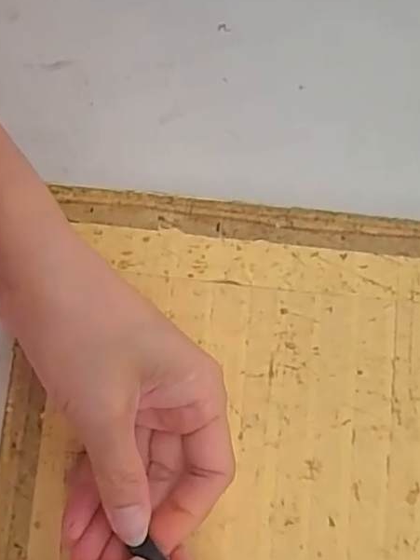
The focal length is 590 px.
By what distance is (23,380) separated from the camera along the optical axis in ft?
0.928

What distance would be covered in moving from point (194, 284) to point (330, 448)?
105 mm

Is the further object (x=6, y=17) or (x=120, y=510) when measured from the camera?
(x=6, y=17)

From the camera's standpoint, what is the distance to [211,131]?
34.4 centimetres

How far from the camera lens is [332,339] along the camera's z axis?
0.298 metres

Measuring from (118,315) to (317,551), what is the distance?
15.3cm

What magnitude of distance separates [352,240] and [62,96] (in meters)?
0.181

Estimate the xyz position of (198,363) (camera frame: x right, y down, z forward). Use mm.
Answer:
(-5, 34, 234)

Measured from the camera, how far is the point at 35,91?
0.335m

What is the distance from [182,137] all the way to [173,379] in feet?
0.542

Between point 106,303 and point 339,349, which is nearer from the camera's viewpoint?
point 106,303

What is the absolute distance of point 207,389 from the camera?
0.765 ft

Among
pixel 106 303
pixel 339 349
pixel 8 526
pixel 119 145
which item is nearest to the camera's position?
pixel 106 303

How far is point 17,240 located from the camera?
0.220 m

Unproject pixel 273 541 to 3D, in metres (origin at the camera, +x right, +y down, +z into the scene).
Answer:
(0.030, 0.124, 0.271)

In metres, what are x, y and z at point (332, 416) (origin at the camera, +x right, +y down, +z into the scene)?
(0.060, 0.068, 0.288)

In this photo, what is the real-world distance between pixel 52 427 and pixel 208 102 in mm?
202

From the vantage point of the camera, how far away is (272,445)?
0.283m

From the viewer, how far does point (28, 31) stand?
13.79 inches

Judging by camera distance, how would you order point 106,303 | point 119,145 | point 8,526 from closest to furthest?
1. point 106,303
2. point 8,526
3. point 119,145

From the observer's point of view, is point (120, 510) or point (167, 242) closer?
point (120, 510)

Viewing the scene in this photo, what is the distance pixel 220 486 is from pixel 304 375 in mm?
78

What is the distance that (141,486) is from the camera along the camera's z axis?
230 mm
